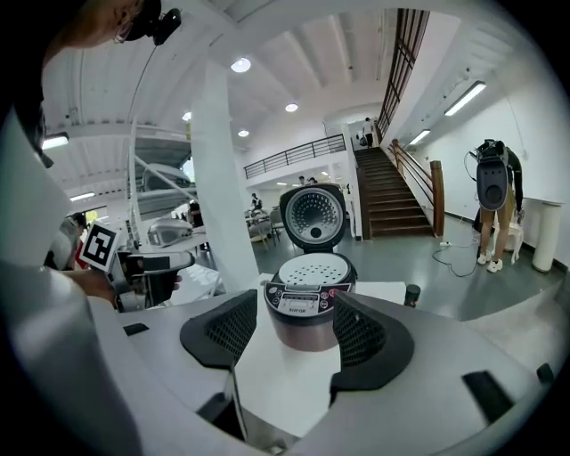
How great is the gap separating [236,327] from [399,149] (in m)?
4.571

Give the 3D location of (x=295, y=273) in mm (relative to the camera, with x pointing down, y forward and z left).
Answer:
(177, 485, -14)

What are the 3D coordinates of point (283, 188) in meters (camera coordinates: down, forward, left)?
(-1.906, 6.513, 0.389)

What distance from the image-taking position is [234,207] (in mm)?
960

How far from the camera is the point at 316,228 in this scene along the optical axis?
1.782 ft

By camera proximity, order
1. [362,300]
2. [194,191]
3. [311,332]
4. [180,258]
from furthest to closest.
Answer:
[194,191] > [311,332] > [180,258] > [362,300]

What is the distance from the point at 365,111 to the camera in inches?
160.81

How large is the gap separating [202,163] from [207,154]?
7.3 cm

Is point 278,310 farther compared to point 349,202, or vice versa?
point 349,202

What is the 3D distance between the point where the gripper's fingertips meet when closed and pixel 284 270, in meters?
0.374

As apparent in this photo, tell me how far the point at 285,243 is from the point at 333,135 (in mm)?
5035

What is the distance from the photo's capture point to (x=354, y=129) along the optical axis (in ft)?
15.225

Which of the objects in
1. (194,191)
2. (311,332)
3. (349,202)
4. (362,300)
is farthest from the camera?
(349,202)

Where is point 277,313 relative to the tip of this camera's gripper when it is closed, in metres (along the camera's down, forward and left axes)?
(0.135, 0.151, 0.023)

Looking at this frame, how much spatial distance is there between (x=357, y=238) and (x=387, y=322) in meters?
2.661

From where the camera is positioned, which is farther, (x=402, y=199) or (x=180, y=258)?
(x=402, y=199)

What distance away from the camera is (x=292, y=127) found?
5.328 meters

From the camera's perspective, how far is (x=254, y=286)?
0.696 m

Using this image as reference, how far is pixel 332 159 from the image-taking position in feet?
17.001

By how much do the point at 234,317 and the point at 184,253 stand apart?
176 mm

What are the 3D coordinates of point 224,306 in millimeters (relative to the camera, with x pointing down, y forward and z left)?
(45, 64, 37)

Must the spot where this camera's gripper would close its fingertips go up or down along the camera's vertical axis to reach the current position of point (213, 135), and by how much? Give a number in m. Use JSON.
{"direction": "up", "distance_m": 0.707}

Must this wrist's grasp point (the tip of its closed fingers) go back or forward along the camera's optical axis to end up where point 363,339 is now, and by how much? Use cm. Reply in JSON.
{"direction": "back", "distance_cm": 5.4}

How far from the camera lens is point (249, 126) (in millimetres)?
5650

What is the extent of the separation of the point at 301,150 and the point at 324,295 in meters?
6.467

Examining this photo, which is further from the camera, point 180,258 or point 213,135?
point 213,135

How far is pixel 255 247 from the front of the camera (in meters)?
3.120
